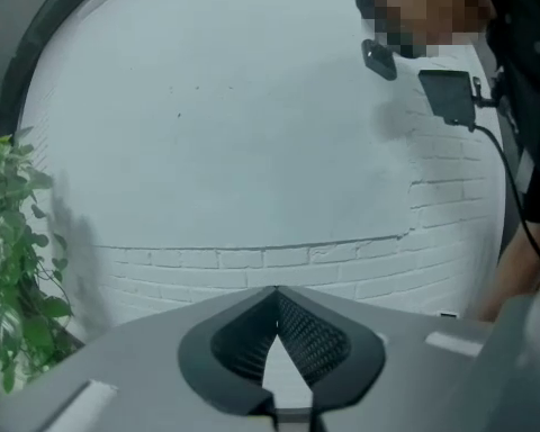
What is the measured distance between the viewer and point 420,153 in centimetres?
32.7

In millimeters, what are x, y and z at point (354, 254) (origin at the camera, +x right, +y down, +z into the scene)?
(214, 101, 395)

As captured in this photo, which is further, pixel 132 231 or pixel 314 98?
pixel 132 231

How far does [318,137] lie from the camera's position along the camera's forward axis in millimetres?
363

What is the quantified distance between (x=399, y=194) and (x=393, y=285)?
10.06 inches

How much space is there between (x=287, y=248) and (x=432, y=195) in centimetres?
41.8

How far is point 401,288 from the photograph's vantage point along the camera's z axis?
389 millimetres

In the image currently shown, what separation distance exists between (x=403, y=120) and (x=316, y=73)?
9.98 inches

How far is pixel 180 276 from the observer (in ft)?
1.581

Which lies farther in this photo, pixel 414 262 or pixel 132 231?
pixel 132 231

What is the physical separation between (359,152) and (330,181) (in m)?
0.102

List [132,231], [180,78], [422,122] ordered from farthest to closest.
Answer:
[132,231]
[180,78]
[422,122]

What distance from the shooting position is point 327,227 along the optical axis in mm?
393

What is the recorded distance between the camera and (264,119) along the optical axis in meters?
0.376

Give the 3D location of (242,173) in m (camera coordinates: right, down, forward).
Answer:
(-0.068, -0.102, 0.404)

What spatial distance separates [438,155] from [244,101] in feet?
1.761

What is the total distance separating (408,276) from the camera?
1.246 feet

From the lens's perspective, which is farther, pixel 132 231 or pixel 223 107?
pixel 132 231

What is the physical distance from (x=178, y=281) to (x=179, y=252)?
10.3 centimetres

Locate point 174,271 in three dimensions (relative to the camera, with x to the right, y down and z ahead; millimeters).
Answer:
(-294, 173, 482)

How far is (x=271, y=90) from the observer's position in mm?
361

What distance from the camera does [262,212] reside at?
411mm

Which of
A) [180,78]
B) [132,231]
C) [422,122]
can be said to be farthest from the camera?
[132,231]
